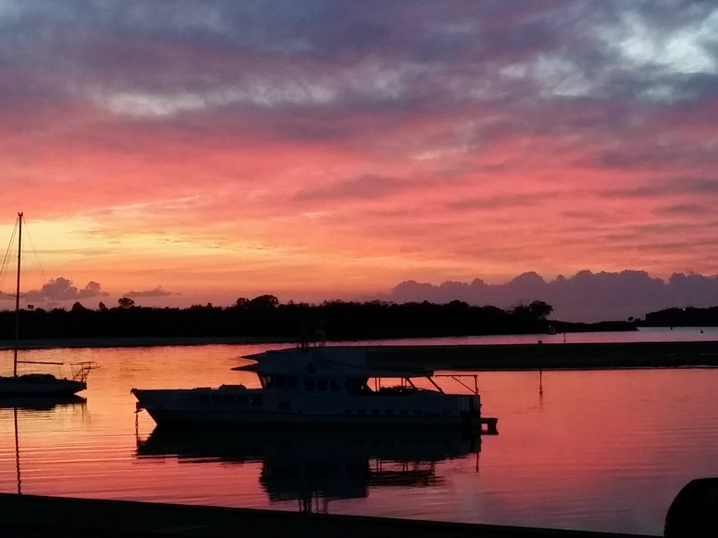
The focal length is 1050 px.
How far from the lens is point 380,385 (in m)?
70.9

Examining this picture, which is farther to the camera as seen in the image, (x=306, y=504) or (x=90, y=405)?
(x=90, y=405)

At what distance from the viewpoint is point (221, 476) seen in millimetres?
40931

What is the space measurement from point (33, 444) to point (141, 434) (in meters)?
5.85

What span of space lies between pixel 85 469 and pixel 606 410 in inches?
1372

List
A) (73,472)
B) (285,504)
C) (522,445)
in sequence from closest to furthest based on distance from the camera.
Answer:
1. (285,504)
2. (73,472)
3. (522,445)

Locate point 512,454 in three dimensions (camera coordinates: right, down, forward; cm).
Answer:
(687, 835, 4687)

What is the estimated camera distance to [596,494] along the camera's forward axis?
34.3m

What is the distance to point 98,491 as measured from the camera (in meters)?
36.6

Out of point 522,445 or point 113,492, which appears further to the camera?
point 522,445

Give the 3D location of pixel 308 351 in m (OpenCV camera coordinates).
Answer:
(-2.76, 4.50, 57.01)

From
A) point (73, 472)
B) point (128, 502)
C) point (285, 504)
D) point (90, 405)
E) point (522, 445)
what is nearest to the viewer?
point (128, 502)

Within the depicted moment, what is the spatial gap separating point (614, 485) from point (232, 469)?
16007 mm

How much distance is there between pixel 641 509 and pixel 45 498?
17.8 m

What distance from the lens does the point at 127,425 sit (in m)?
62.9

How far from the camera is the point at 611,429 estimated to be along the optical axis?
5522 centimetres

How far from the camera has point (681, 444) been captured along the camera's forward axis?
48.0 metres

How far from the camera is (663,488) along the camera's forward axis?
117ft

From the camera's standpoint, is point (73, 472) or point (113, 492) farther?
point (73, 472)

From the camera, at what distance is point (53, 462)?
45.7 meters

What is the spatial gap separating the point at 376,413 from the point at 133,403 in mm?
30166

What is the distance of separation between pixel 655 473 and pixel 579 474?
116 inches

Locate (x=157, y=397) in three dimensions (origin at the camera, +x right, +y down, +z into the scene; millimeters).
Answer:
(-11247, 7189, 58333)
